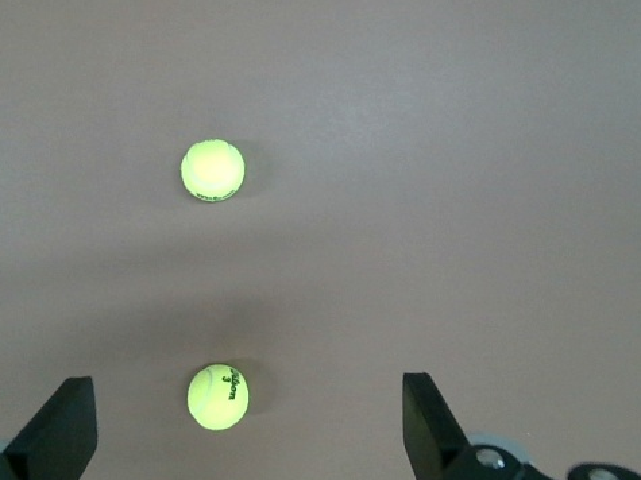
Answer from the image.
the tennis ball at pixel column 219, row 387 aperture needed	0.064 meters.
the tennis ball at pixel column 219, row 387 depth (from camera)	0.557 meters.
